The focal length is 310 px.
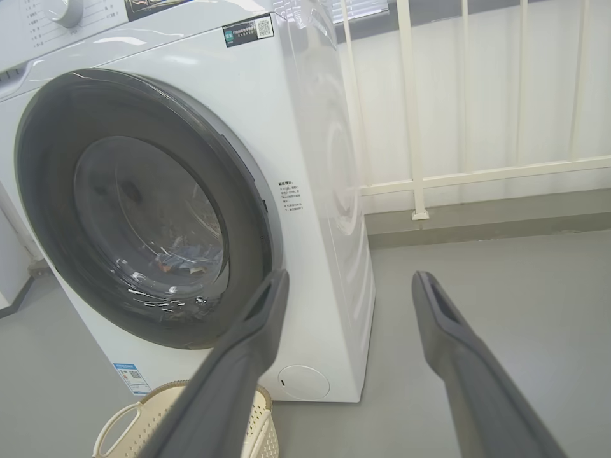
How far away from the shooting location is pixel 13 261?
5.788 ft

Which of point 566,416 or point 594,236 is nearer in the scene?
point 566,416

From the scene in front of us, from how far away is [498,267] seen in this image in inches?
38.32

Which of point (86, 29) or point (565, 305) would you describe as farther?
point (565, 305)

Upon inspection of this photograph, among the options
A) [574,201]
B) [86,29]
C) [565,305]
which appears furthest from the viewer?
[574,201]

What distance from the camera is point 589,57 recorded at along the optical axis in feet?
3.27

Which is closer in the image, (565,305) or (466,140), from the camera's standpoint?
(565,305)

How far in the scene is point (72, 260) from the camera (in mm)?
623

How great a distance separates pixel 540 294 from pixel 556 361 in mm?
264

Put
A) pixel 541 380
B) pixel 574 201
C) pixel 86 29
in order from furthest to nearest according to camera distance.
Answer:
pixel 574 201
pixel 541 380
pixel 86 29

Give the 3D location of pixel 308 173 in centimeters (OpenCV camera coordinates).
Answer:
(0.4, -7.8, 45.9)

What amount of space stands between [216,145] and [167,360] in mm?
523

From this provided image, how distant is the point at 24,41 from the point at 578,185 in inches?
67.40

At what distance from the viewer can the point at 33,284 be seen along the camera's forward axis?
6.210 feet

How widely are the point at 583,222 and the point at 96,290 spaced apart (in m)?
1.49

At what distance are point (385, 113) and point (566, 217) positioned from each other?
0.80 m

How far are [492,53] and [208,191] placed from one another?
1.18 meters

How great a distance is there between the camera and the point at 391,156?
1340 mm

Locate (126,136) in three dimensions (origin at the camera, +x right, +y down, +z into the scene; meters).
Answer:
(-0.263, -0.135, 0.499)

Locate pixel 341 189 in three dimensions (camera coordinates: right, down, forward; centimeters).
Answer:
(7.3, -8.2, 65.0)

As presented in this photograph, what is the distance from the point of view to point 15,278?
172.9 cm

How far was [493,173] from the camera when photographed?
1198 millimetres

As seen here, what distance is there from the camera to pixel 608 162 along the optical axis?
3.443ft
